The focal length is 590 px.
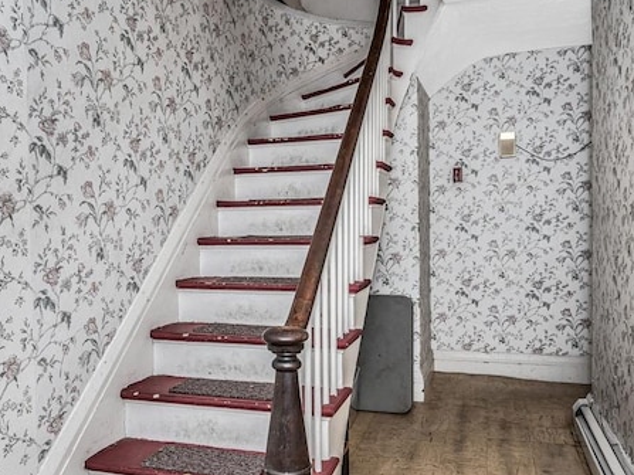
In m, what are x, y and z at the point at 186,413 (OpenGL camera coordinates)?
(-0.49, -0.66, -2.19)

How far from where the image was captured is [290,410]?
1521 mm

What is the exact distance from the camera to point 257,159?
3.56 metres

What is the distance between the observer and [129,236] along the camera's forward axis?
93.5 inches

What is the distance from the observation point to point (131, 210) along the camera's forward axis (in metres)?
2.38

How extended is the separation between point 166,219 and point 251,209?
0.56m

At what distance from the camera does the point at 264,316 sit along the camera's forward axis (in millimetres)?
2627

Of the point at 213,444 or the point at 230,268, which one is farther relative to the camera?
the point at 230,268

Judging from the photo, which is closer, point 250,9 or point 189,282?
point 189,282

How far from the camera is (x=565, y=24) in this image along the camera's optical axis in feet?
13.0

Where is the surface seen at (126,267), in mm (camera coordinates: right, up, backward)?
(-779, -122, -2356)

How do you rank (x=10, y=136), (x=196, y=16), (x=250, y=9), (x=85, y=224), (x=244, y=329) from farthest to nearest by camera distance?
1. (x=250, y=9)
2. (x=196, y=16)
3. (x=244, y=329)
4. (x=85, y=224)
5. (x=10, y=136)

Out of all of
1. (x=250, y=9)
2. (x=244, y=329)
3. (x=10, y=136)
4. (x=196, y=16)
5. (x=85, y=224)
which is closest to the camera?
(x=10, y=136)

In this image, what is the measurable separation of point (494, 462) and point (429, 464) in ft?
1.07

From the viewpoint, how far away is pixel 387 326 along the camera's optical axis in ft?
13.0

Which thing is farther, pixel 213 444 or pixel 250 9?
pixel 250 9

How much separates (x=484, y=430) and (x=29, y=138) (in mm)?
2887

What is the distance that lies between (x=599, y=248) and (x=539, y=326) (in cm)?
102

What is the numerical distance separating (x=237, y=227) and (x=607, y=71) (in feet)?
7.24

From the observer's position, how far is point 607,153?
337 cm

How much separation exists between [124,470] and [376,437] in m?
1.76

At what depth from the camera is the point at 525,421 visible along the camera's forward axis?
143 inches

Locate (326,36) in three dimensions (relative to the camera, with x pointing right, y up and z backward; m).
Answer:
(0.07, 1.52, -4.45)
